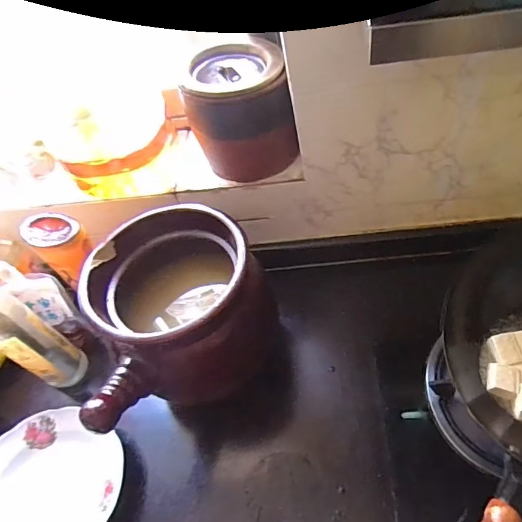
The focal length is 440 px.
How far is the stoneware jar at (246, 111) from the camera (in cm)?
58.9
